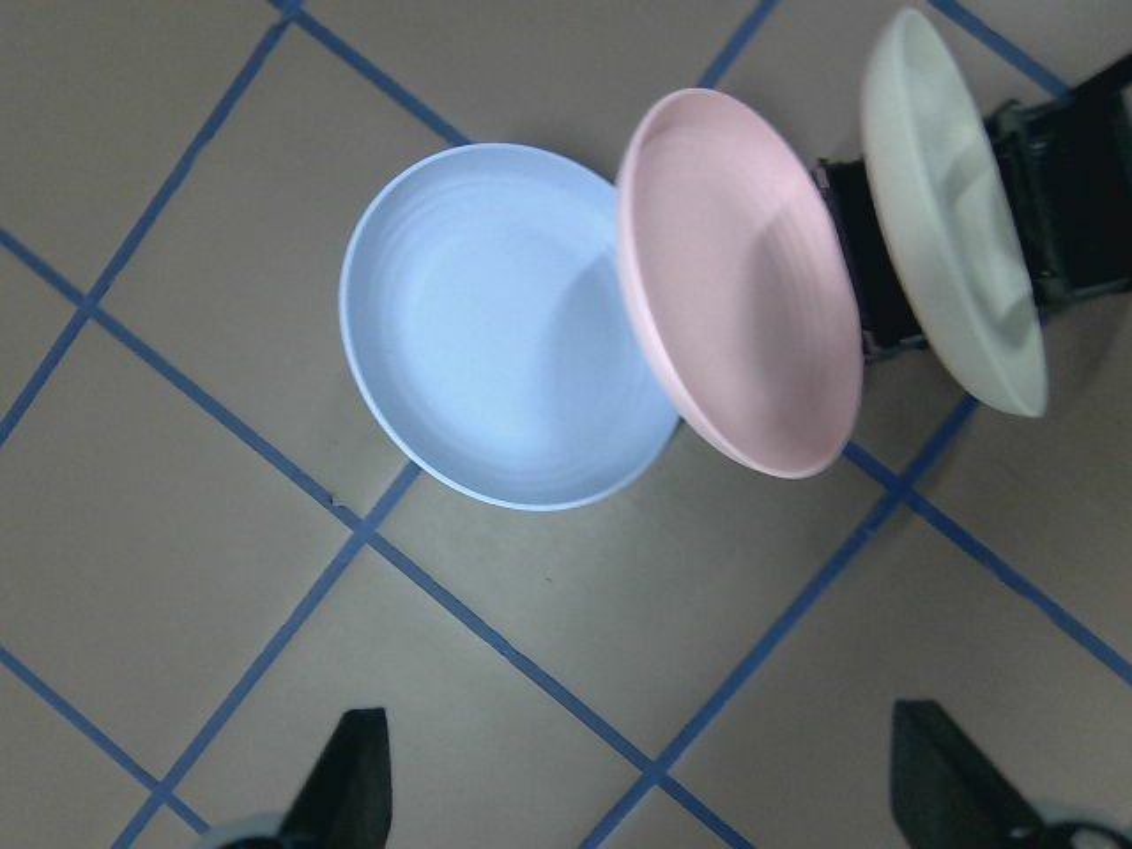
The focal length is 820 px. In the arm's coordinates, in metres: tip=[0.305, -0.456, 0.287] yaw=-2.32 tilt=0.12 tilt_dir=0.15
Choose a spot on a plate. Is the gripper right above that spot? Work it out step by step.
Plate: pixel (497, 361)
Where the gripper would land: (646, 509)
Offset right in the picture ≈ -0.079 m
Offset up in the picture ≈ 0.082 m
Picture right, in the arm's axes = (cos(yaw), sin(yaw)) = (cos(-2.32), sin(-2.32)) = (-0.681, -0.732)
Picture up, in the arm's axes = (-sin(yaw), cos(yaw)) = (0.732, -0.681)
Move = offset right · picture right + offset up · picture up = -0.079 · (-0.681, -0.732) + 0.082 · (0.732, -0.681) = (0.114, 0.002) m
Goal = tip + move = (0.305, -0.456) + (0.114, 0.002) = (0.419, -0.454) m
Distance to move = √(0.114² + 0.002²) = 0.114 m
Lined up (within 0.02 m)? 0.114 ≥ 0.02, so no
